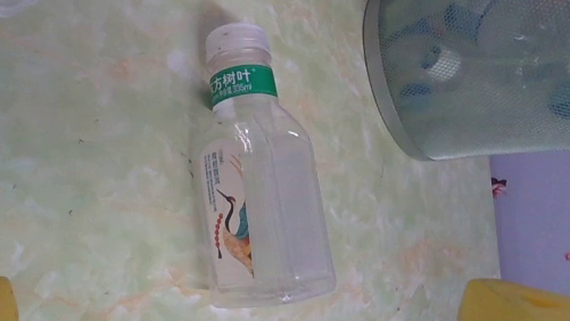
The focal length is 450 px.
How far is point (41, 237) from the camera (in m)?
0.198
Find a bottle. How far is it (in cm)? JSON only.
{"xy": [259, 200], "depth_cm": 22.9}
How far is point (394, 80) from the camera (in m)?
0.434
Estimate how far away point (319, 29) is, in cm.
40.5
